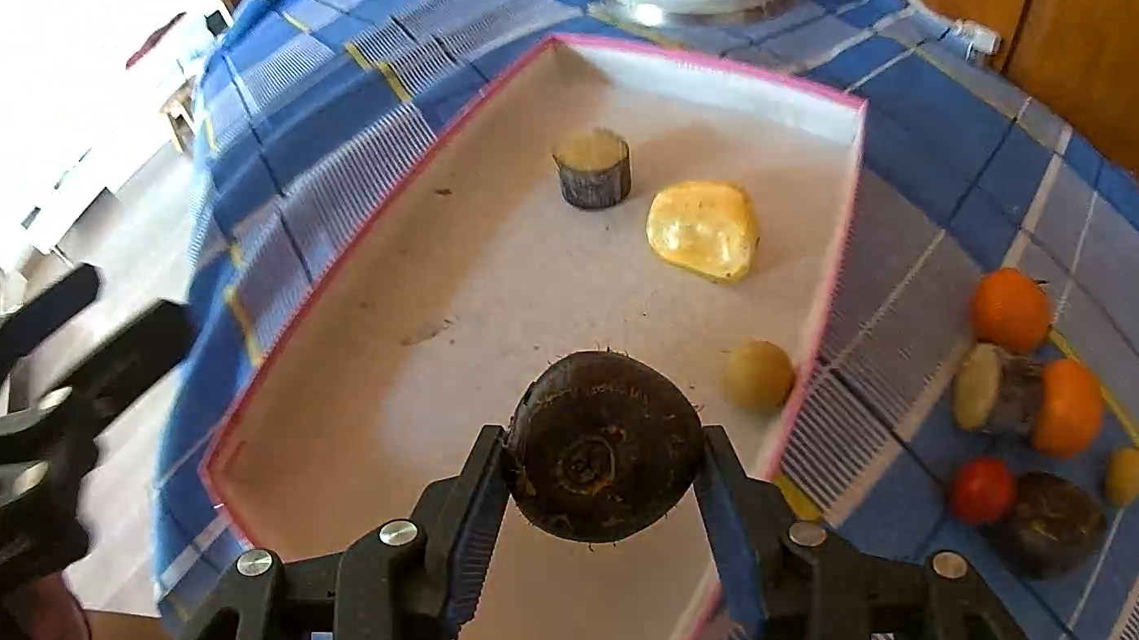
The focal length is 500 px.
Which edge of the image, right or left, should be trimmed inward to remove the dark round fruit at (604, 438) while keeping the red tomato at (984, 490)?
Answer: Left
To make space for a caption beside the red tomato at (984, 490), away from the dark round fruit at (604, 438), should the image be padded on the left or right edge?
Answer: Right
